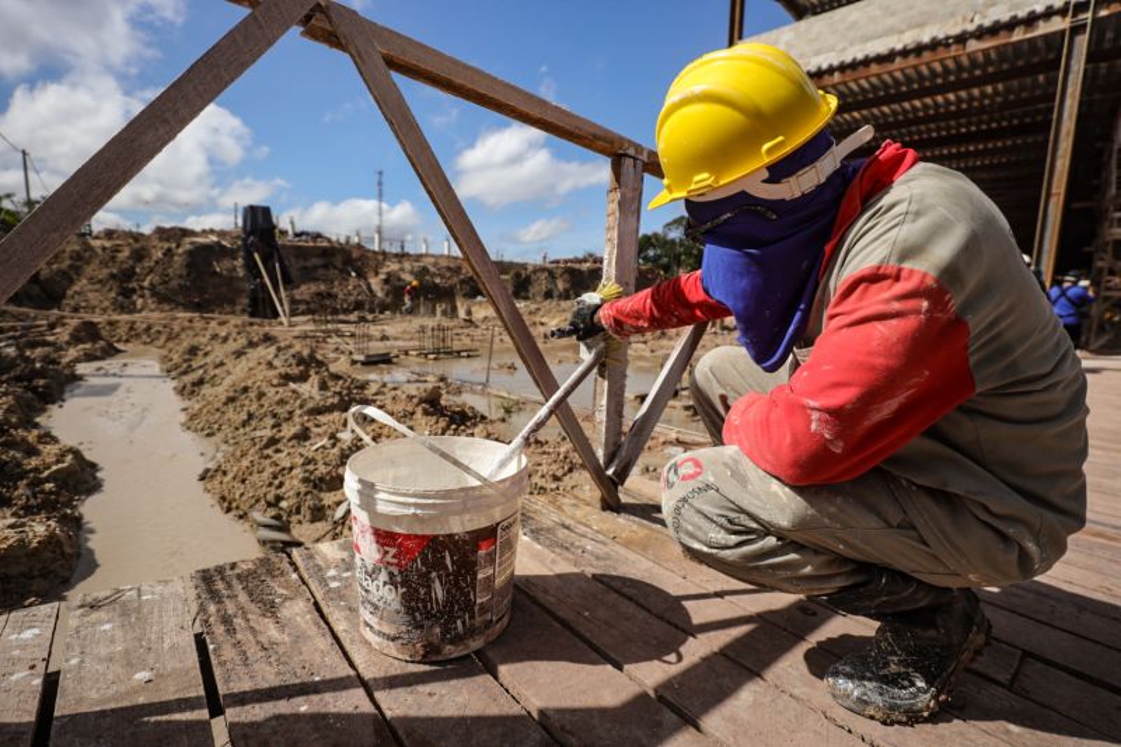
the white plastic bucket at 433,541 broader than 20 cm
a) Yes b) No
a
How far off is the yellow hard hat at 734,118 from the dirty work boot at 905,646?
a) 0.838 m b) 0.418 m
a
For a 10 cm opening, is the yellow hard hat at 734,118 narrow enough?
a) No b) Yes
a
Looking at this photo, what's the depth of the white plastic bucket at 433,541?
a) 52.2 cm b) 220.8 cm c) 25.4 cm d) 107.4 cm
d
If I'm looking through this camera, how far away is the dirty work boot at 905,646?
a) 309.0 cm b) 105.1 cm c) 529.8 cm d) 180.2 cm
b
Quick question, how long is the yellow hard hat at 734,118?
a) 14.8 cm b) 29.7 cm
b
